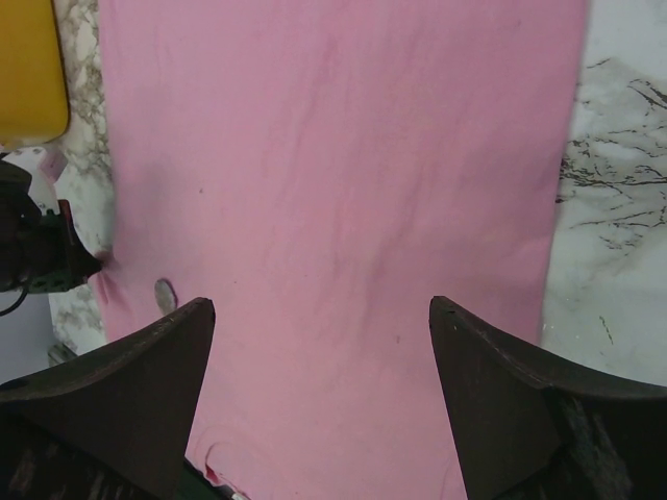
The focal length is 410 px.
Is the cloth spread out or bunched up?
spread out
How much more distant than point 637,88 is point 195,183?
0.206 metres
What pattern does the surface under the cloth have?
marble-like veins
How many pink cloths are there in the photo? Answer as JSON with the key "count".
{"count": 1}
